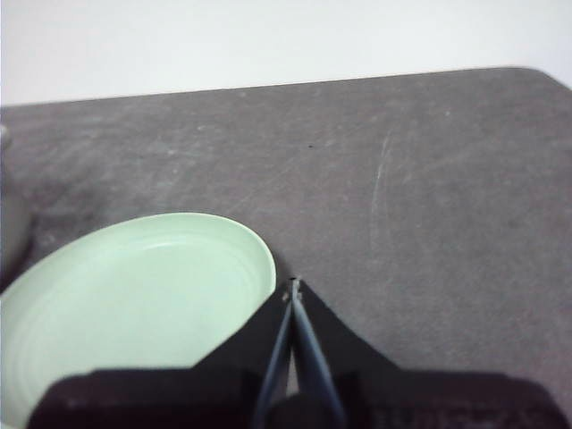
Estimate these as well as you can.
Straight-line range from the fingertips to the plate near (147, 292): 0.212 m.
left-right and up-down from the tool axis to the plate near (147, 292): Left by 0.111 m / down by 0.097 m.
